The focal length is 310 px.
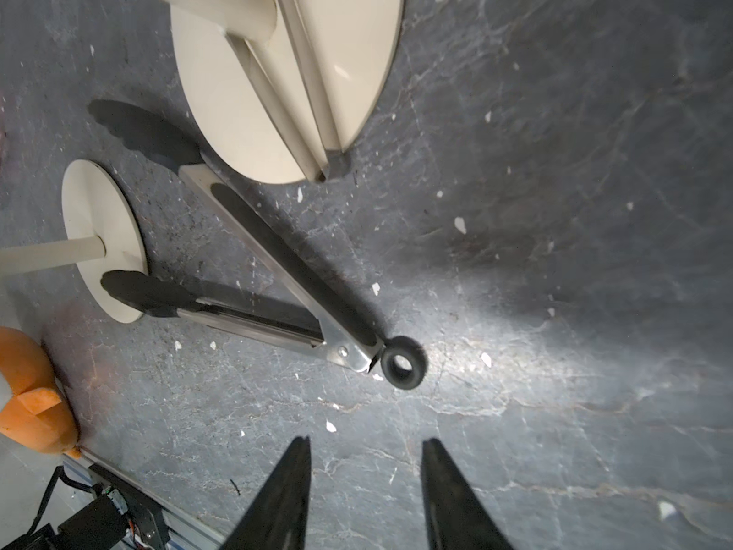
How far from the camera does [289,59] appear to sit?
0.144 metres

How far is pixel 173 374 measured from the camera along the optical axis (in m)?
0.284

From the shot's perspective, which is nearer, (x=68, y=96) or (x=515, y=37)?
(x=515, y=37)

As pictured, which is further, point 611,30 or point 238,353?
point 238,353

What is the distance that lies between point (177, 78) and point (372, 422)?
0.741 ft

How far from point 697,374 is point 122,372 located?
45.8cm

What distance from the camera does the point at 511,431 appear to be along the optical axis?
0.139 meters

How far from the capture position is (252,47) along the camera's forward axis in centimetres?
15.2

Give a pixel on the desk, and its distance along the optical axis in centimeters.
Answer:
(613, 238), 10.4 centimeters

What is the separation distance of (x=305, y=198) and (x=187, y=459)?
0.986 ft

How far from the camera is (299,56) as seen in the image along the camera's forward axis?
5.40 inches

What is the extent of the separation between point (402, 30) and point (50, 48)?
0.313 meters

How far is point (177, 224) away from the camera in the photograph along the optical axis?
227mm

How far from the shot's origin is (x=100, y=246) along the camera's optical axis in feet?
0.915

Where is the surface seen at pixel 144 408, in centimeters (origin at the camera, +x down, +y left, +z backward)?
(13.6, 24.2, -33.7)

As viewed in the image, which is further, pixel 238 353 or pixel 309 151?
pixel 238 353

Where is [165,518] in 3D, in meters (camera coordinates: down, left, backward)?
(0.287, 0.254, -0.391)

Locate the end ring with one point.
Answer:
[403,379]

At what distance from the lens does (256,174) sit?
17.2 centimetres
